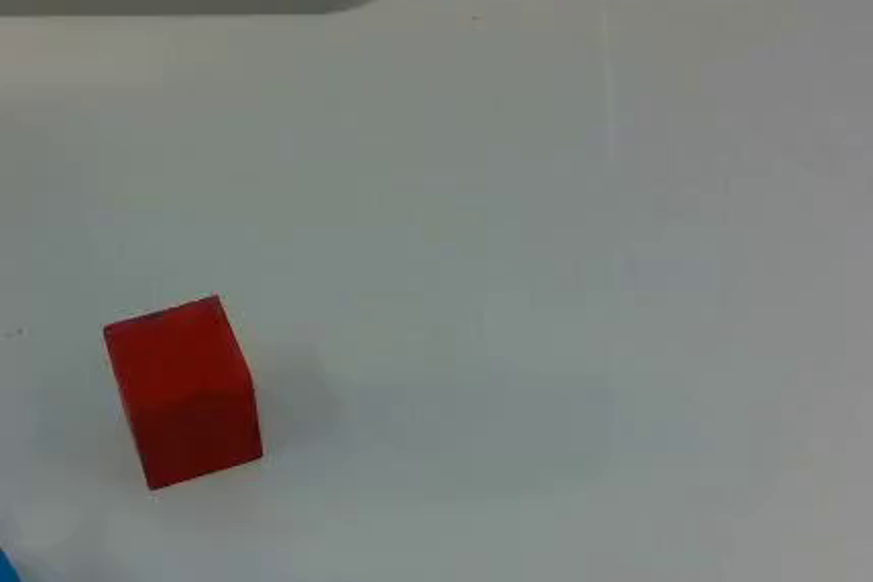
Q: At a 0.03 m opening, is the red cube at pixel (184, 375) narrow enough for the gripper fingers? (Y/N)
A: N
Q: Does the red cube at pixel (184, 375) have to move left or right to be centred horizontally in the picture?
A: right
